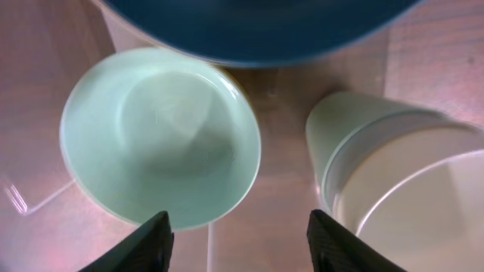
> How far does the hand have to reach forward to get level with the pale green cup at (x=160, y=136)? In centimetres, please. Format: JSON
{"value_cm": 12.5}
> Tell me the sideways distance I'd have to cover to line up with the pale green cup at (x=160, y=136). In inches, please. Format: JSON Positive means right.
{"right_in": -2.8}
